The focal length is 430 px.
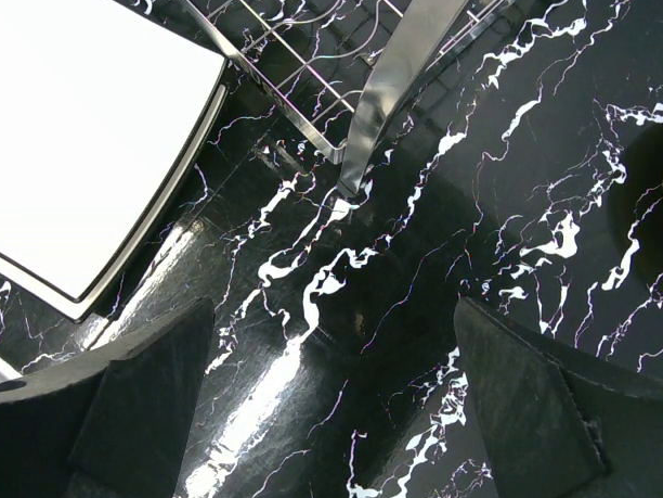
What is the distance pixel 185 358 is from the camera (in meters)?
0.123

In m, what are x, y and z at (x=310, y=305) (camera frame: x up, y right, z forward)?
(-0.045, -0.017, 0.339)

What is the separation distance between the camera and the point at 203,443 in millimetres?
324

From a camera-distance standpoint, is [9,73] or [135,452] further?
[9,73]

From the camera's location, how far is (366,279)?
0.343m

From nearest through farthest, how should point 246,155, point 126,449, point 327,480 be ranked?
point 126,449
point 327,480
point 246,155

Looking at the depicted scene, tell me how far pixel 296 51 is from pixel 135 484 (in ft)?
1.162

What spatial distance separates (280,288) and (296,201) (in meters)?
0.072

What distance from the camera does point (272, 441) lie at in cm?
32.6

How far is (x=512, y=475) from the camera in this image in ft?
0.328

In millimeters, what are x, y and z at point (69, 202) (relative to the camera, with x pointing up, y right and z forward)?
(35, -195, 317)

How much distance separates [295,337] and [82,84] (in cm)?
25.6

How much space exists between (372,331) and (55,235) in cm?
24.9

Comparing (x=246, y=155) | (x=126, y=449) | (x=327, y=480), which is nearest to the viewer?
(x=126, y=449)

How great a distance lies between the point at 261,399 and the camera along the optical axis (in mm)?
329

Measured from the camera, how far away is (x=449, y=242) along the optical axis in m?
0.348

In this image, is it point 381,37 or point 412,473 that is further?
point 381,37

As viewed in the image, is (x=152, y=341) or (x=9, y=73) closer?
(x=152, y=341)

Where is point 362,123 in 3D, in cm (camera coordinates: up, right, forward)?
(6.8, 1.7, 23.0)

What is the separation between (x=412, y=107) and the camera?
0.363m

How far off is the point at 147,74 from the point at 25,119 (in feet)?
0.325

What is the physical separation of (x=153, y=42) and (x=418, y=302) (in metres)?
0.290

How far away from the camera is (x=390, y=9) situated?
37.5 cm
